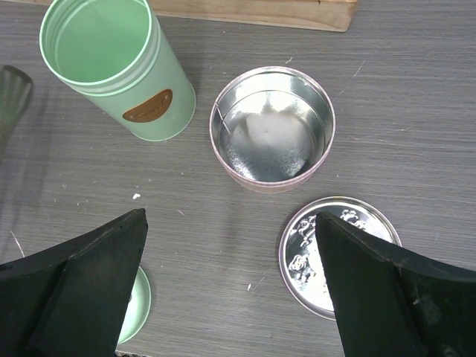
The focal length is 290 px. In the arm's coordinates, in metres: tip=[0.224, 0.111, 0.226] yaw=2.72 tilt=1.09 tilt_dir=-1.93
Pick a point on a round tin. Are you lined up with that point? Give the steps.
Round tin: at (301, 268)
Where the gripper would land, going straight down: (254, 233)
Offset right in the picture ≈ 0.055 m
Offset up in the picture ≈ -0.041 m
Picture right, in the arm's axes = (cos(yaw), sin(yaw)) = (cos(2.72), sin(2.72)) = (-0.912, 0.409)
Picture up, in the arm's axes = (-sin(yaw), cos(yaw)) = (-0.409, -0.912)
Move = offset right * picture right + offset up * picture up = 0.055 * (-0.912, 0.409) + (-0.041) * (-0.409, -0.912) = (-0.033, 0.060) m
Goal = tip + move = (0.224, 0.111) + (-0.033, 0.060) = (0.191, 0.171) m
Length of the move = sqrt((-0.033)^2 + 0.060^2) = 0.068 m
Lined up (within 0.02 m)? 0.068 >= 0.02, so no
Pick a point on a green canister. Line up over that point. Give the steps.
Green canister: at (106, 47)
Where the gripper would land, going straight down: (254, 233)
Offset right in the picture ≈ -0.161 m
Offset up in the picture ≈ 0.208 m
Picture right, in the arm's axes = (cos(yaw), sin(yaw)) = (cos(2.72), sin(2.72)) = (-0.912, 0.409)
Picture up, in the arm's axes = (-sin(yaw), cos(yaw)) = (-0.409, -0.912)
Move = offset right * picture right + offset up * picture up = -0.161 * (-0.912, 0.409) + 0.208 * (-0.409, -0.912) = (0.062, -0.256) m
Goal = tip + move = (0.224, 0.111) + (0.062, -0.256) = (0.286, -0.145) m
Length of the move = sqrt(0.062^2 + (-0.256)^2) = 0.263 m
Lined up before the move (within 0.02 m)? 0.263 >= 0.02, so no
